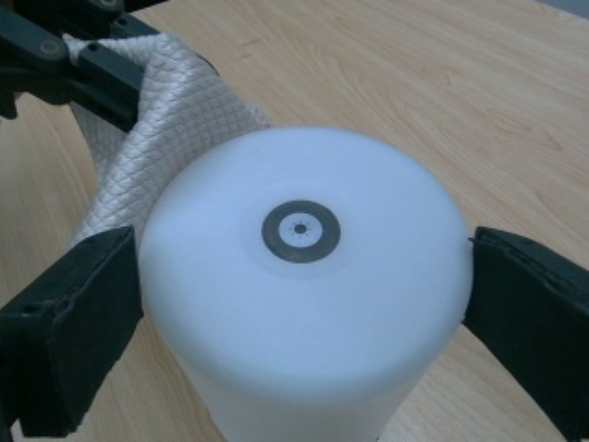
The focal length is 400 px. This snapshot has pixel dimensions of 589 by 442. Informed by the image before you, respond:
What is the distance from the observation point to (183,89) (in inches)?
4.50

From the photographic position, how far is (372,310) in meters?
0.077

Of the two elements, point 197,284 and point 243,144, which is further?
point 243,144

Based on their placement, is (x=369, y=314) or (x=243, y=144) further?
(x=243, y=144)

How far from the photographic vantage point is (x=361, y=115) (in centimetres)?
32.1

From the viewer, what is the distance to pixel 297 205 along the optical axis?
9.3 centimetres

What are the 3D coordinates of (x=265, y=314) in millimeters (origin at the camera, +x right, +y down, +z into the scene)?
(-6, 18, 77)

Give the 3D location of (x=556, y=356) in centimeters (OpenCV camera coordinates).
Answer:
(4.5, 2.3, 7.1)

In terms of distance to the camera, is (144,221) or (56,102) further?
(56,102)

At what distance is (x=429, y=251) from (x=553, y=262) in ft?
0.071

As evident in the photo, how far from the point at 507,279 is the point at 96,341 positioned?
7.9 cm

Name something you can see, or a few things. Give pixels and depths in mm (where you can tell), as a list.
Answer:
- bottle [302, 304]: 78 mm
- cloth [146, 118]: 114 mm
- grey ring [300, 229]

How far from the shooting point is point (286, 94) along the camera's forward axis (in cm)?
34.0

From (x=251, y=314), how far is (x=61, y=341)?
0.033 m

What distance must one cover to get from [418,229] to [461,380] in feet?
0.457

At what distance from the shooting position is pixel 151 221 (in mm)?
92

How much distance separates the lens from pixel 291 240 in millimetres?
87

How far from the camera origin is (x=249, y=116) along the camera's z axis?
0.443ft
